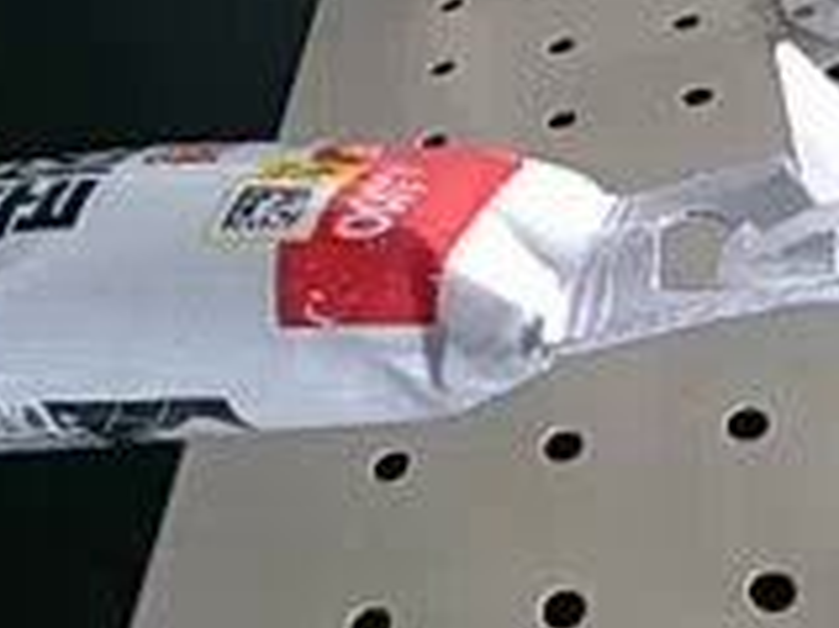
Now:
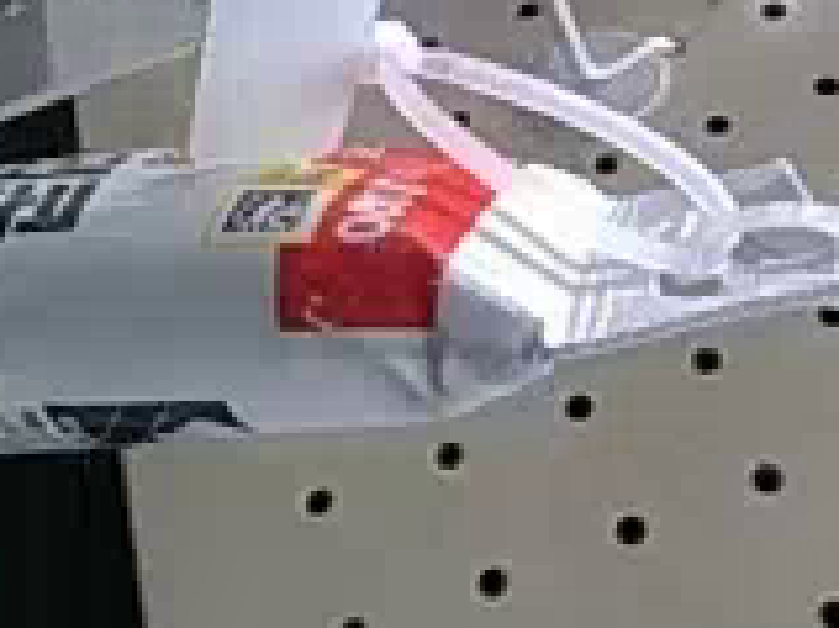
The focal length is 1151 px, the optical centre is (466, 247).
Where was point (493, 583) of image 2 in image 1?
[572, 456]
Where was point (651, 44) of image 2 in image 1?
out of view
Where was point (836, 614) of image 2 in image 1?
out of view
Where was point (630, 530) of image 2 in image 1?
[754, 433]
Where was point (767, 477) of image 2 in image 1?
out of view
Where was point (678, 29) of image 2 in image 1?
out of view
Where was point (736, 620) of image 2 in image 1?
out of view
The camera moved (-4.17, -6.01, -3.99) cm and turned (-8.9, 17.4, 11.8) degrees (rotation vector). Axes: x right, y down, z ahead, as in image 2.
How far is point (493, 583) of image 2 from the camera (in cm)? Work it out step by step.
Match in image 1: (572, 456)
Lens distortion: small
With the camera's turn undone = (572, 456) rotated by (8.9, -17.4, -11.8) degrees = (244, 287)
Parallax in y = 287 − 583 = -296 px
Pixels from centre = 287 − 247 = 40 px
Depth = (focal length × move down − pixels from centre × move ahead) / parallax = (1151 × (-6.01) − 40 × (-3.99)) / (-296) = (-6917.51 − (-159.6)) / (-296) = -6757.91 / (-296) = 22.8 cm
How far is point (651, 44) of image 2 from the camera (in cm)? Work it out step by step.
Match in image 1: out of view, so can't triangulate
Depth by eye ≈ 28.8 cm
